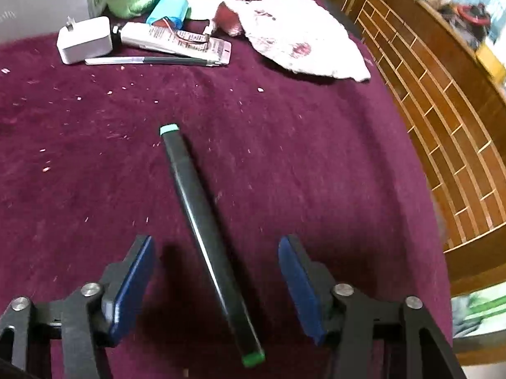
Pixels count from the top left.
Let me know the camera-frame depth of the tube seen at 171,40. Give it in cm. It's about 20.2 centimetres away.
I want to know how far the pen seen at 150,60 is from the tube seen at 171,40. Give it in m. Approximately 0.028 metres.
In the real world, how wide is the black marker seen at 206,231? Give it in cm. roughly 1.3 centimetres
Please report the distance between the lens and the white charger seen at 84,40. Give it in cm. Roughly 17.7 centimetres from the viewpoint.
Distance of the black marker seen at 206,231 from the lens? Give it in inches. Approximately 5.1 inches.
